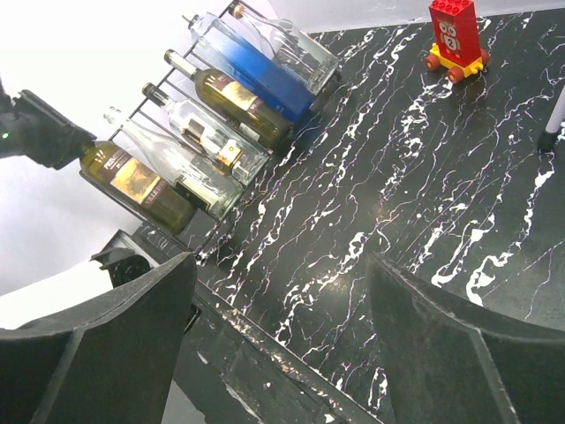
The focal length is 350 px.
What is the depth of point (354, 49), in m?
0.808
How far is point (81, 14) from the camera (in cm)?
69.6
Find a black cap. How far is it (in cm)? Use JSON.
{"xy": [152, 92], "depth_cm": 67.7}
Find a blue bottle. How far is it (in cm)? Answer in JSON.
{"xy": [221, 46], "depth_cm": 69.3}
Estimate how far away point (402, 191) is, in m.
0.531
